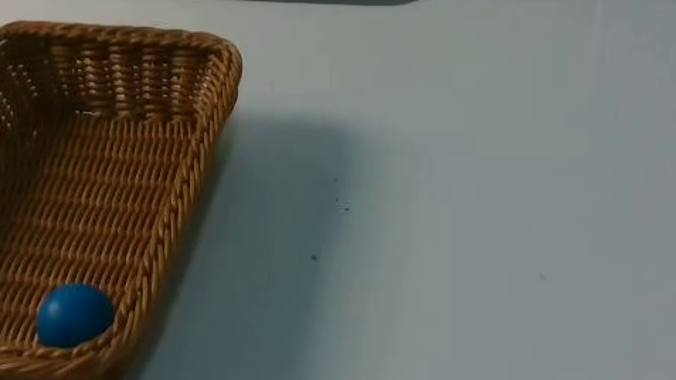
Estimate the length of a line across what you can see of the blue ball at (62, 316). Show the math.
Actual size ≈ 4.2 cm
Edges: (34, 325), (112, 303)
Size in pixels = √((112 - 34)² + (325 - 303)²) = 81 px
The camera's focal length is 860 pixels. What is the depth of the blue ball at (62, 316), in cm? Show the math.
Distance = focal length · actual size / size in pixels = 860 · 4.2 / 81 = 44.6 cm
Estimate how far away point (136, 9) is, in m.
0.733
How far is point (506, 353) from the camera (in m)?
0.475
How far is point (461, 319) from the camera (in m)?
0.493
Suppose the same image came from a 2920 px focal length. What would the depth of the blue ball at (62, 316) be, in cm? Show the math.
Distance = focal length · actual size / size in pixels = 2920 · 4.2 / 81 = 151.4 cm
